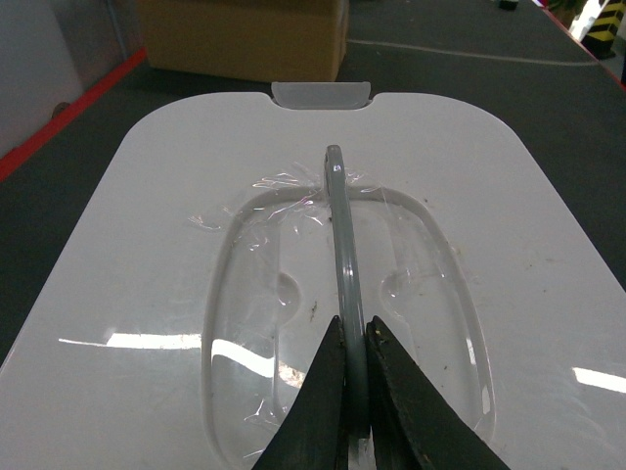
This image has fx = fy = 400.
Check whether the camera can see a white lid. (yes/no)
Yes
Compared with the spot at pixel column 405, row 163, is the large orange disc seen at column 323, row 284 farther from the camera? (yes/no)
Large orange disc not found
